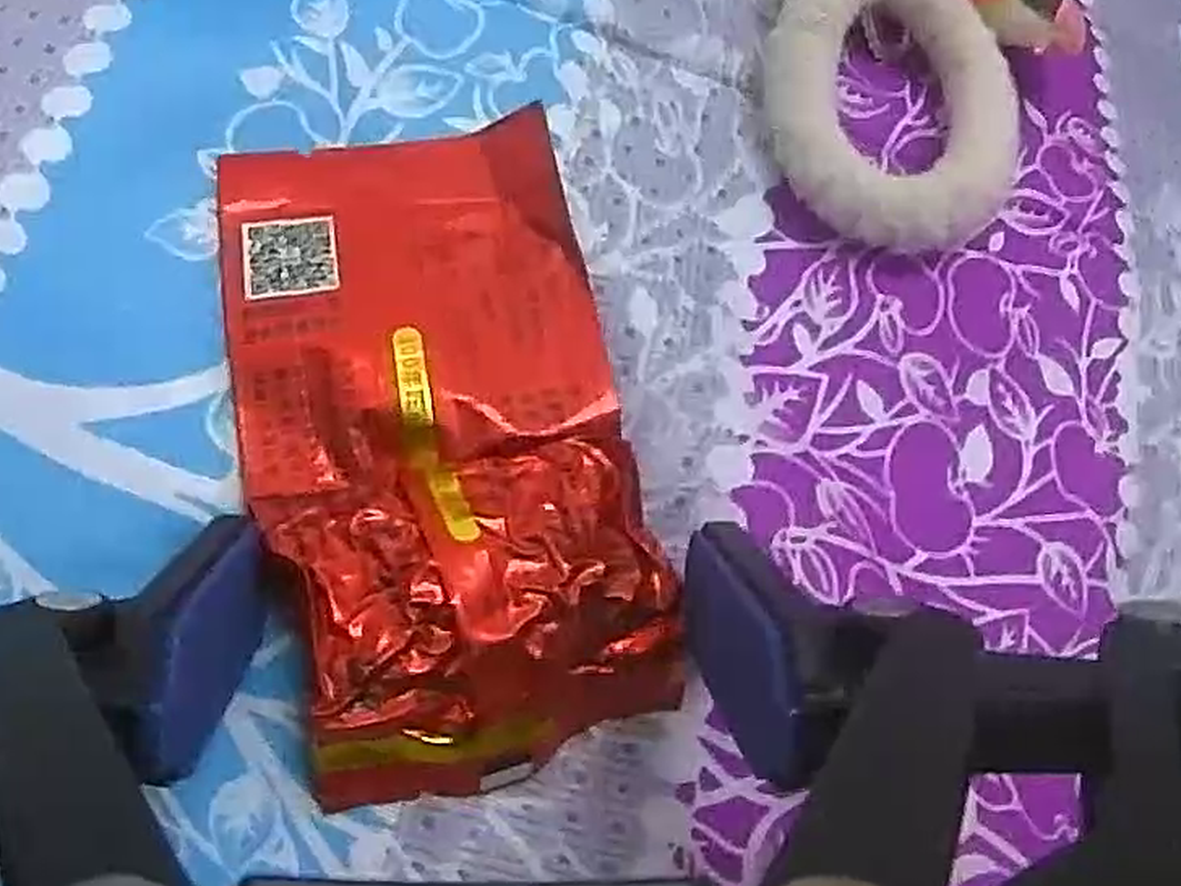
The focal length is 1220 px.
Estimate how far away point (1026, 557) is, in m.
0.19
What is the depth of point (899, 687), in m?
0.09
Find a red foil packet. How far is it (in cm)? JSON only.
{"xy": [430, 435], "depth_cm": 16.0}
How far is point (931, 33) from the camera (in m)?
0.23
